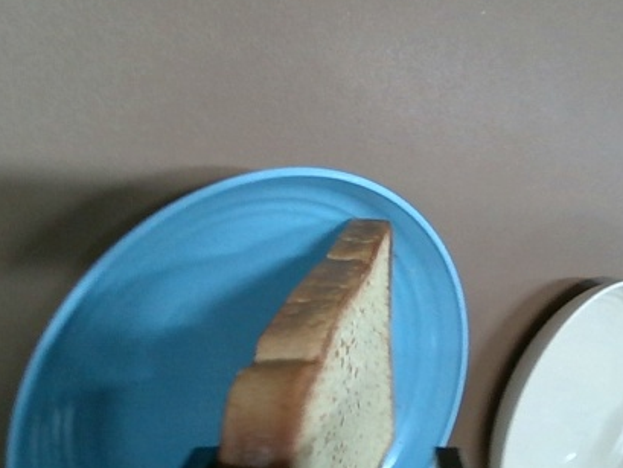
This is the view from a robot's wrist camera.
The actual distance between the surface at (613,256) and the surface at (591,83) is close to 12.6 centimeters.
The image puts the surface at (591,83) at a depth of 34.8 centimeters.
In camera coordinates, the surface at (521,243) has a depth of 34.2 centimeters.
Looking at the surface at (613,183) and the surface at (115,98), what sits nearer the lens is the surface at (115,98).
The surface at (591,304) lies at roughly 37.8 centimeters from the camera.
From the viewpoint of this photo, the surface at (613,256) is 39.8 centimeters away.
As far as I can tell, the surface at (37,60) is 19.8 centimeters from the camera.
